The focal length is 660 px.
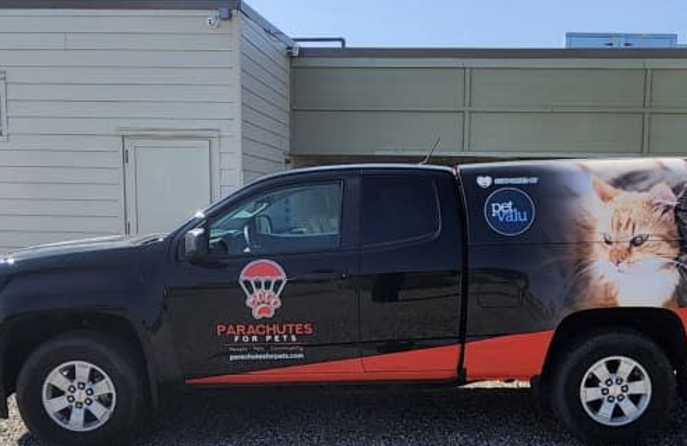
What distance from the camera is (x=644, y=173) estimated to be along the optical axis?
450cm

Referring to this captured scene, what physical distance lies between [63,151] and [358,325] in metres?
5.87

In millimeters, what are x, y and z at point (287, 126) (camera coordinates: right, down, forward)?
(-850, -1516, 10726)

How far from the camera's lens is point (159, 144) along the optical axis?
8751 mm

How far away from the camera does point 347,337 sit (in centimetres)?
460

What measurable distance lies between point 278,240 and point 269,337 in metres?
0.68

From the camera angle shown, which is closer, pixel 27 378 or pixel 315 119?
pixel 27 378

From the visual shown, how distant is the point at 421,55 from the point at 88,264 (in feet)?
22.9

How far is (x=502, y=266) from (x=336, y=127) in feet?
21.7

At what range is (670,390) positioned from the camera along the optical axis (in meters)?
4.34

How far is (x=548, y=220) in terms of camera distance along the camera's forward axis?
4.53m

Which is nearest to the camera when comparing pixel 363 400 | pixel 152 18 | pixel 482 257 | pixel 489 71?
pixel 482 257

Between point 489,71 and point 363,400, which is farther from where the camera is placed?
point 489,71

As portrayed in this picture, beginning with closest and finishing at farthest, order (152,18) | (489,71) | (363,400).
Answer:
(363,400), (152,18), (489,71)

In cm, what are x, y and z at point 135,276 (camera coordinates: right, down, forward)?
(-141, 37, 472)

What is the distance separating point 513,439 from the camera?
4.68 m

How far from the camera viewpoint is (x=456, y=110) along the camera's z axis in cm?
1036

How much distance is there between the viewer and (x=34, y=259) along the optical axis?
15.9 feet

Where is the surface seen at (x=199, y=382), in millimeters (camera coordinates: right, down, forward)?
(-991, 1118, 4723)

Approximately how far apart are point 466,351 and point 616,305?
1096 mm

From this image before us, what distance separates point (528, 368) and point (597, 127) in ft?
21.6

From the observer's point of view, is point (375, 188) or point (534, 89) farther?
point (534, 89)

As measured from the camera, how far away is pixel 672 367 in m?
4.59
